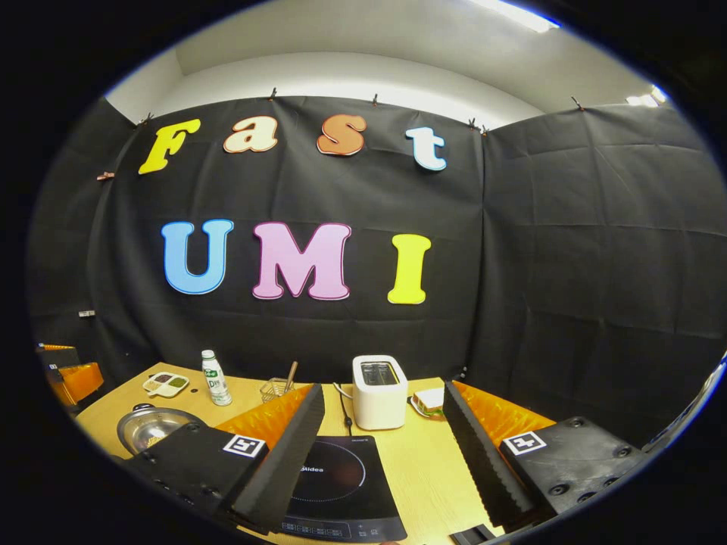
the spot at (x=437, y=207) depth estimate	112.5 centimeters
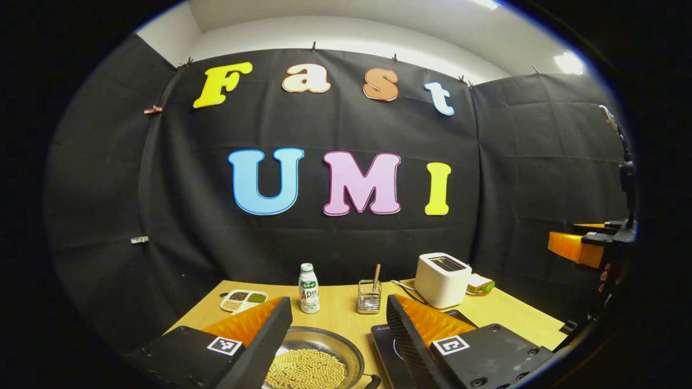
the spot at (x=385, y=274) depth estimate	91.3 centimeters
